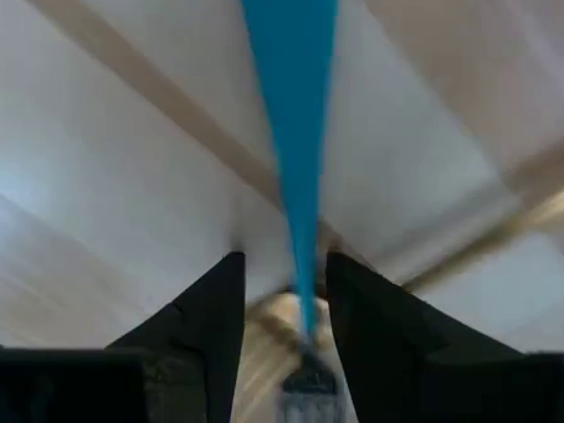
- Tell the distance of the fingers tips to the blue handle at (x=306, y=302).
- about 0.4 in
